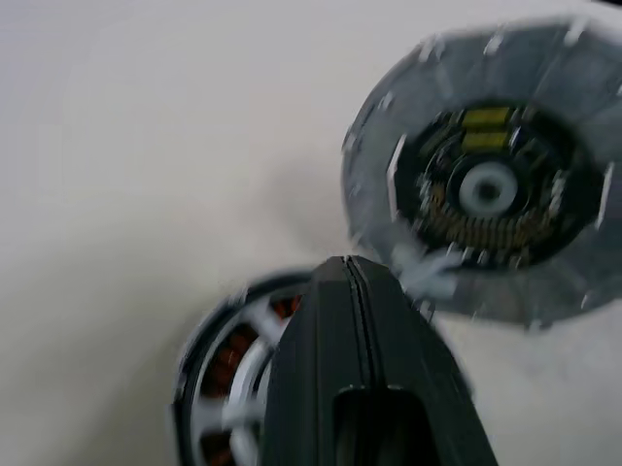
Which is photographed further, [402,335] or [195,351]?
[195,351]

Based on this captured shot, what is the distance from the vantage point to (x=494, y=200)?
116mm

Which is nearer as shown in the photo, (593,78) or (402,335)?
(402,335)

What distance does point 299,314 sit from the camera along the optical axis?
0.071 m

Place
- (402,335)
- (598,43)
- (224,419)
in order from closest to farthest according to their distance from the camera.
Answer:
1. (402,335)
2. (598,43)
3. (224,419)

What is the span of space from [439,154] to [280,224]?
0.082 meters

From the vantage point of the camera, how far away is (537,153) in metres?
0.106

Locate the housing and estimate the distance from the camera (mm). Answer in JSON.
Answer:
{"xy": [219, 374], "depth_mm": 115}

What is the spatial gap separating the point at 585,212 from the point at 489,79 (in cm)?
4.4

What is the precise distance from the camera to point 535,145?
0.347ft

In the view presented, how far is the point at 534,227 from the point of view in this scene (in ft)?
0.368

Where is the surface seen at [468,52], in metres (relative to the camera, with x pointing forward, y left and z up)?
(0.102, -0.042, 0.049)

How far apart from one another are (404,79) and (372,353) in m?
0.084

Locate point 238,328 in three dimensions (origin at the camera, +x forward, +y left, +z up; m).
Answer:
(0.120, 0.023, -0.029)

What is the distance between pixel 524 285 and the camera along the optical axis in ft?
0.380

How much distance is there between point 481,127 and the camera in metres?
0.110

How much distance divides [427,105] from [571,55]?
1.43 inches

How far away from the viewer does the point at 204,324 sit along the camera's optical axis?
11.8 centimetres
